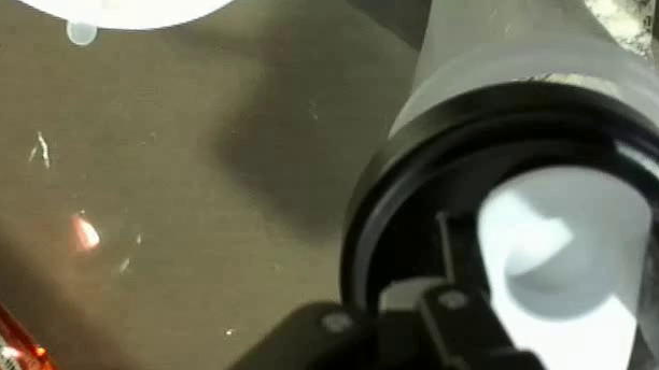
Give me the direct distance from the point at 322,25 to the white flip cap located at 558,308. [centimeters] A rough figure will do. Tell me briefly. About 25 centimetres.
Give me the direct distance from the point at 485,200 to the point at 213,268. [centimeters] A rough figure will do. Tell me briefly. About 31 centimetres.
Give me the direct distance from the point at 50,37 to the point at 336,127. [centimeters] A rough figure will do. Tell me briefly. About 15 centimetres.
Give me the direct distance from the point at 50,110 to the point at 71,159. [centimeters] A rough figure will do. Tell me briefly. About 3 centimetres.
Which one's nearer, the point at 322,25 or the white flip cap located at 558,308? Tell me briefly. The white flip cap located at 558,308 is closer to the camera.
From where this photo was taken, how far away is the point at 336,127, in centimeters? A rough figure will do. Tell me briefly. It's about 41 centimetres away.
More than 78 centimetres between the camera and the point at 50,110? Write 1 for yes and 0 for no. 0
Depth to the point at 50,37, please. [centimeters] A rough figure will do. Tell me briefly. It's about 41 centimetres away.
